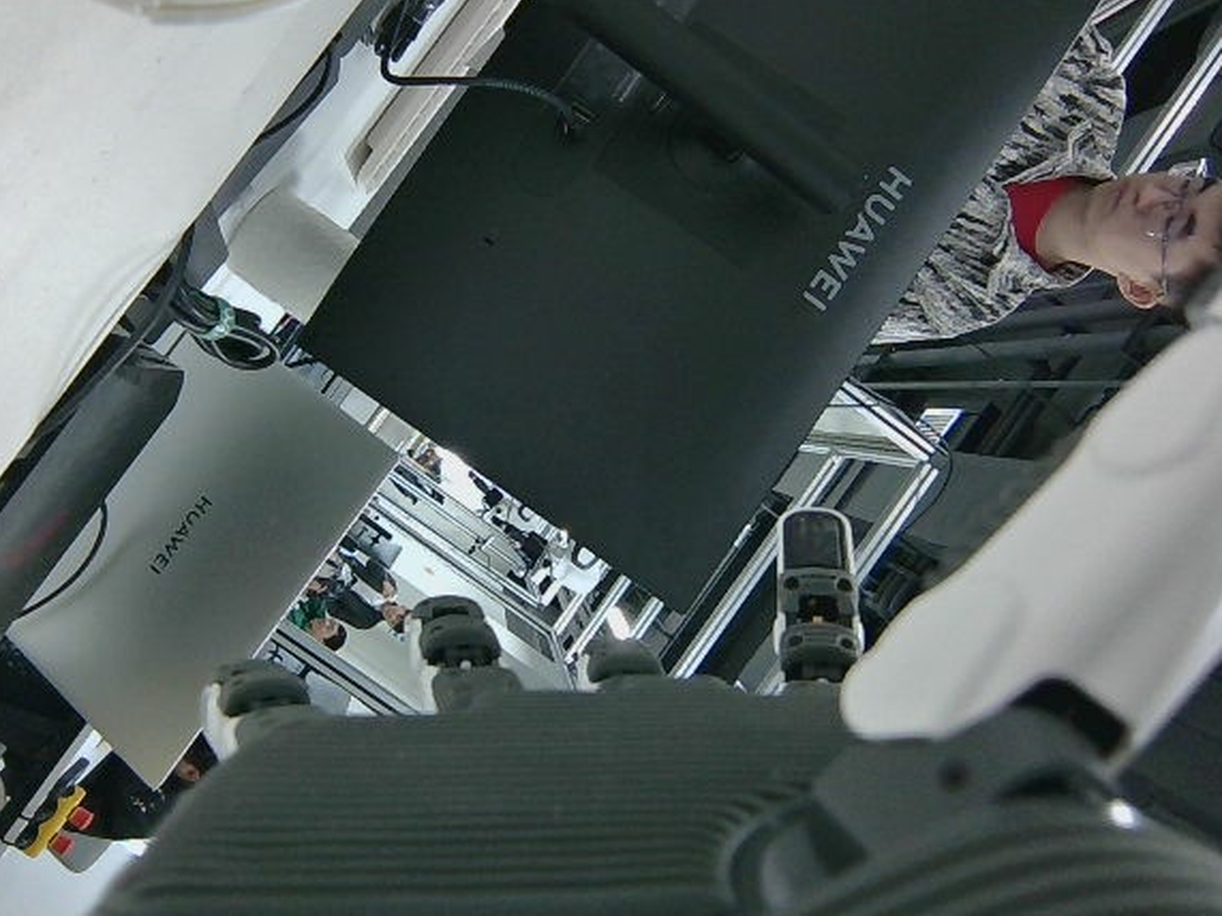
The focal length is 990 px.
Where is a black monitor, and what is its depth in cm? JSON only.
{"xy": [615, 315], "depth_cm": 64.5}
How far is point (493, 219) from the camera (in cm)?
65.1
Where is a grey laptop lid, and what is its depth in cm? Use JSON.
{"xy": [253, 478], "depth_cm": 77.7}
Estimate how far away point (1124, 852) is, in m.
0.062
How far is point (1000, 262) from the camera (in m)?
1.448
